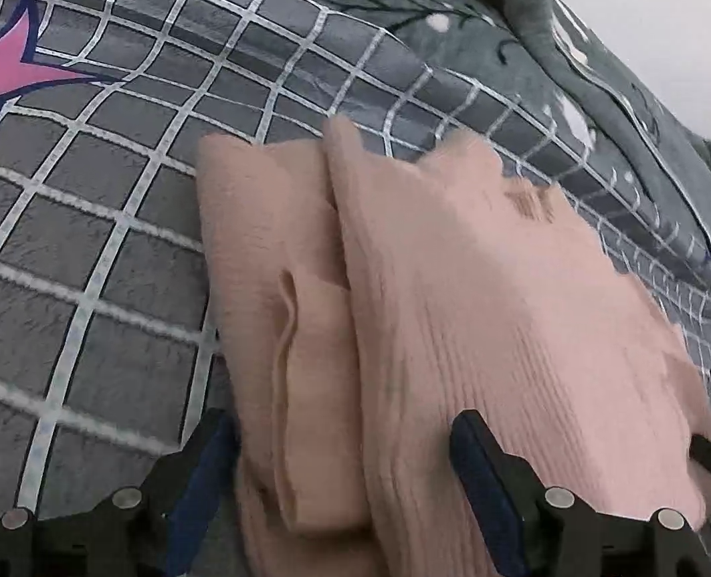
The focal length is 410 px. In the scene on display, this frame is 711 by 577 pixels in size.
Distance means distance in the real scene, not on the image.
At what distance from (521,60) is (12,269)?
0.373 metres

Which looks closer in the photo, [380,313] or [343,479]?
[343,479]

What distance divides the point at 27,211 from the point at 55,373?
6.5cm

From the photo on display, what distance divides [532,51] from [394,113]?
16.2 cm

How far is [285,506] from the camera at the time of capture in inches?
3.49

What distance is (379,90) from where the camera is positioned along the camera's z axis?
264 mm

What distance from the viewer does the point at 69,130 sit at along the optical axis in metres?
0.139

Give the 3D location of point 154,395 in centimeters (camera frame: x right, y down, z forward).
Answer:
(-5.8, 3.0, 10.5)

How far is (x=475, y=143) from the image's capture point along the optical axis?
26.4cm

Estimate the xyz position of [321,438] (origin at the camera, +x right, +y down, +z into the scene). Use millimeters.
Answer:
(-8, 38, 98)

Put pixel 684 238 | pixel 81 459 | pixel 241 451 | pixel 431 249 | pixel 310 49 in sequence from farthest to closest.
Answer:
pixel 684 238 > pixel 310 49 > pixel 431 249 > pixel 241 451 > pixel 81 459

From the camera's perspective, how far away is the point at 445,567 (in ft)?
0.268

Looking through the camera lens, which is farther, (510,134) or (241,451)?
(510,134)

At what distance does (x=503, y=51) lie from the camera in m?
0.287

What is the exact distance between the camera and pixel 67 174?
0.129 metres

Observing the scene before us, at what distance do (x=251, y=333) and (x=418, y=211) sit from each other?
8.2 cm

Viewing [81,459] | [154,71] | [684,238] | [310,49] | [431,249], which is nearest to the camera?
[81,459]

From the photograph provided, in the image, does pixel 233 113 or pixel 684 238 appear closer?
pixel 233 113

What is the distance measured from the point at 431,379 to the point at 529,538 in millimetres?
55

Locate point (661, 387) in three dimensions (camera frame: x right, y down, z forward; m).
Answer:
(0.219, 0.066, 0.227)

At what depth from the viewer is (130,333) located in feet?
0.367

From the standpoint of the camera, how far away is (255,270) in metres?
0.124

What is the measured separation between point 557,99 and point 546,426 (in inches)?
12.53
